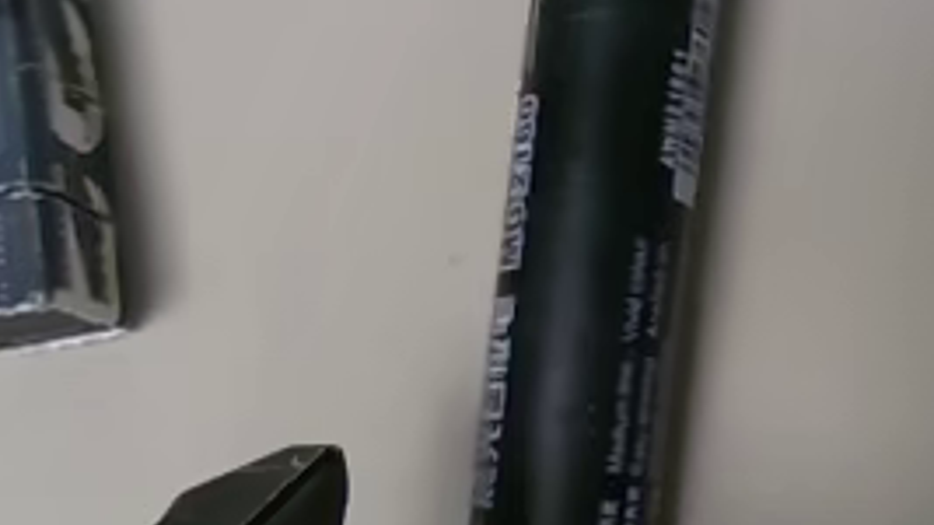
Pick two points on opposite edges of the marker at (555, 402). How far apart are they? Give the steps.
Real span ≈ 1.7 cm
Edges: (484, 395), (665, 413)
Span in the image = √((665 - 484)² + (413 - 395)²) = 182 px
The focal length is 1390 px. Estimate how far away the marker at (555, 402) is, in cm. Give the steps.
Distance from the camera = focal length × real span / span in the image = 1390 × 1.7 / 182 = 13.0 cm
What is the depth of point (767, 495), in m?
0.14
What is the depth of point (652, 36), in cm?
12.9
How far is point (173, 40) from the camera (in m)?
0.15
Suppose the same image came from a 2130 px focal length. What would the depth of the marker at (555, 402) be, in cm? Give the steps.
Distance from the camera = focal length × real span / span in the image = 2130 × 1.7 / 182 = 19.9 cm
